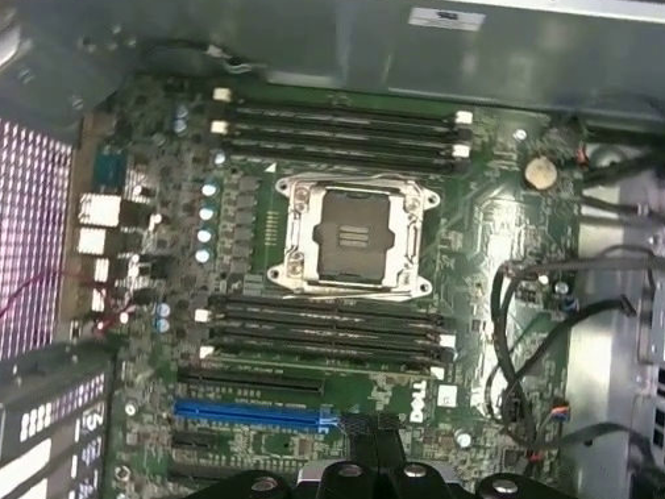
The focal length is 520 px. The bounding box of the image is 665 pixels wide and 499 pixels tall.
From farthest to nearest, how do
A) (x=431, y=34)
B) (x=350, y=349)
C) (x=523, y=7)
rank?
(x=350, y=349)
(x=431, y=34)
(x=523, y=7)

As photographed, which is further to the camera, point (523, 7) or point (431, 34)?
point (431, 34)

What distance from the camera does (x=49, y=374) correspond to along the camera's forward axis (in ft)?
0.912

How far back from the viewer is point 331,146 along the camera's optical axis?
0.332 metres

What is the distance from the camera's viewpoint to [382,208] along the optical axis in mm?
330

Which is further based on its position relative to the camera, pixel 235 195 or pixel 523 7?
pixel 235 195

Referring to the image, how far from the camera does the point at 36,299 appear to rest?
0.278m

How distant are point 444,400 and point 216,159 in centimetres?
21.1

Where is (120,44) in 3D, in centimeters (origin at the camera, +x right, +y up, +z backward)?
(-11.4, 11.0, -27.7)

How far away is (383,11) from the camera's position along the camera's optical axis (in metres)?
0.217

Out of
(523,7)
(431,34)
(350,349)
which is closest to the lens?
(523,7)

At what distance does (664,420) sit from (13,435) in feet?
1.206

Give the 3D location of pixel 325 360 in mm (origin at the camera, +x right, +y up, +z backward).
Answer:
(-4, -70, -332)

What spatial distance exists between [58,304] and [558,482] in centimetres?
33.1

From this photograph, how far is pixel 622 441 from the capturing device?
1.123 ft

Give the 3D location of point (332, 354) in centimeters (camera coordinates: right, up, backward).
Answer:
(0.0, -6.7, -33.2)

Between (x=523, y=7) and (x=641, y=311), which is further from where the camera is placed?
(x=641, y=311)

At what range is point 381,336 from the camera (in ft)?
1.082

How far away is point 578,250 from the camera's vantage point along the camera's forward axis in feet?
1.086

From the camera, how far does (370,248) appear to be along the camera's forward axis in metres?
0.331

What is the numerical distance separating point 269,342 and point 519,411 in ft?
0.537

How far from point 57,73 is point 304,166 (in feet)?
0.485

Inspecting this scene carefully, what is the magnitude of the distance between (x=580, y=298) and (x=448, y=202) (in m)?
0.106
